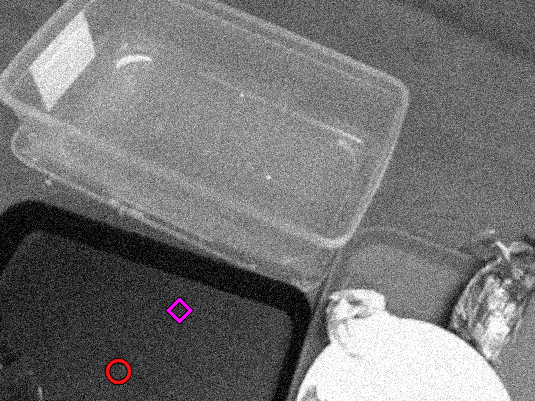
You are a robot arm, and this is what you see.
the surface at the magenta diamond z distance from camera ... 546 millimeters
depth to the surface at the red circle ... 519 millimeters
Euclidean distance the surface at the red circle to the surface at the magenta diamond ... 67 millimeters
